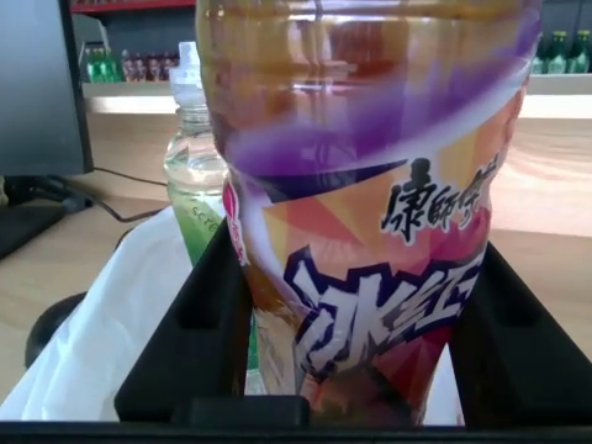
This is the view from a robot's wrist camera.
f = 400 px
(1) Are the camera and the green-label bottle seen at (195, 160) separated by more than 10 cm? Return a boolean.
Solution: true
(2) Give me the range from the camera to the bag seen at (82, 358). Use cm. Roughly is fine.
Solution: 24
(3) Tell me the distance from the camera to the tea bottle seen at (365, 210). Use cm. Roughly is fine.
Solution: 7
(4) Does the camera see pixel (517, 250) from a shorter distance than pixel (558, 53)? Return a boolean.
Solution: true
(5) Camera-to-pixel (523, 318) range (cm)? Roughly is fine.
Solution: 8
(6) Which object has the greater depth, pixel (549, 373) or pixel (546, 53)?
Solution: pixel (546, 53)
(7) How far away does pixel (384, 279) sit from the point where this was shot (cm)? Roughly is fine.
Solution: 7
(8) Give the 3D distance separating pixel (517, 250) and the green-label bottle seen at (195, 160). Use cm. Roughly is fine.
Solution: 36
